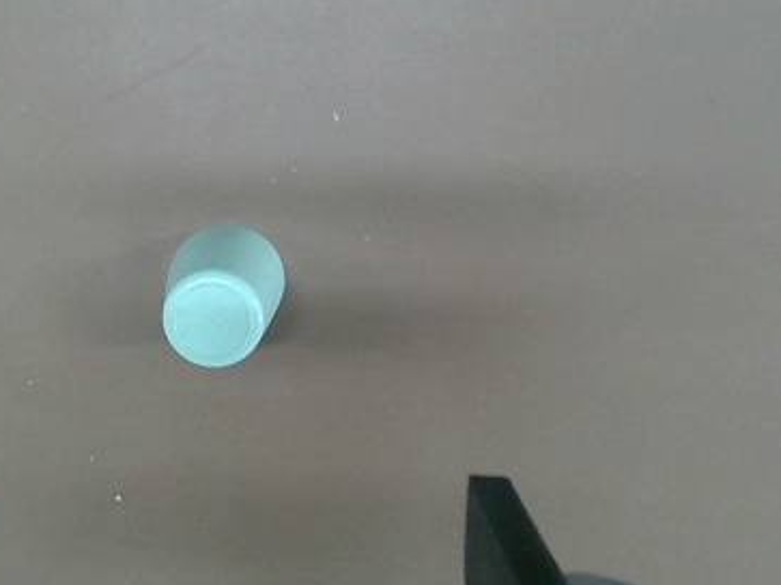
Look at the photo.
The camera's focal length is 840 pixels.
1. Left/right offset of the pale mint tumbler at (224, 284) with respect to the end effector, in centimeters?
Left 1.9 centimeters.
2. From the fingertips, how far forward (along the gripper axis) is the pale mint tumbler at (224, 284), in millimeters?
Approximately 289 millimeters.
